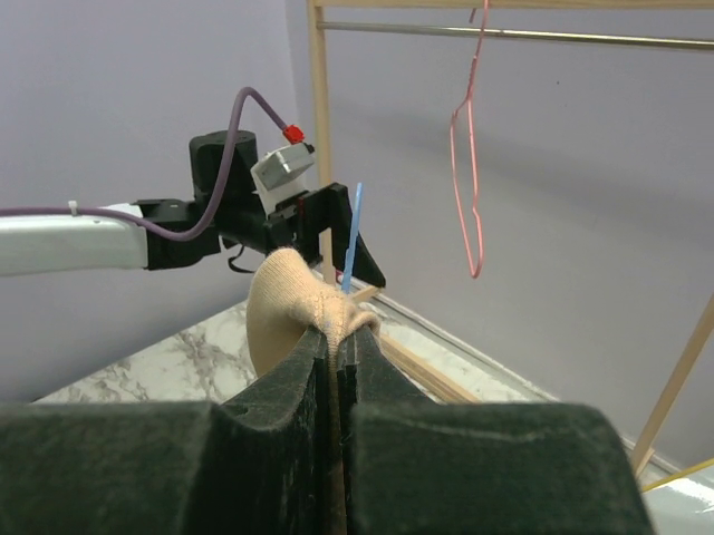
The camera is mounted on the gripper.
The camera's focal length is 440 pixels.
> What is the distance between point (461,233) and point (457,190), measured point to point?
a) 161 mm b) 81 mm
b
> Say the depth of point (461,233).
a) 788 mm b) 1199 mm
a
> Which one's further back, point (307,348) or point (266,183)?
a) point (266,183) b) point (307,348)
a
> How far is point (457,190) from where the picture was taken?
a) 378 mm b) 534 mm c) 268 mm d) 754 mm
d
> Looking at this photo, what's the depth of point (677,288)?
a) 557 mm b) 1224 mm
a
